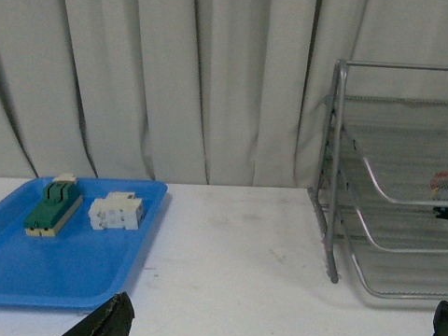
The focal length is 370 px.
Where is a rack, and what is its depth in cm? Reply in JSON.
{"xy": [332, 176], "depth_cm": 51.7}
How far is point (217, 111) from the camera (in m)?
0.651
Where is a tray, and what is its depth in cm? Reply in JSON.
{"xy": [21, 271], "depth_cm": 51.3}
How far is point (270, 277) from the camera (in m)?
0.511
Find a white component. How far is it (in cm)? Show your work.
Location: (115, 213)
Edge pixels: (89, 210), (144, 210)
Size in the image = 144 - 89 = 55 px
Actual size: about 8.5 cm
Depth = focal length * actual size / size in the image = 370 * 8.5 / 55 = 57.2 cm
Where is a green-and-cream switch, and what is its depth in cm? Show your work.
Location: (50, 204)
Edge pixels: (41, 199), (68, 219)
Size in the image = sqrt((68 - 41)^2 + (219 - 199)^2) = 34 px
Actual size: about 5.8 cm
Depth = focal length * actual size / size in the image = 370 * 5.8 / 34 = 63.1 cm
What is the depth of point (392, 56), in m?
0.599
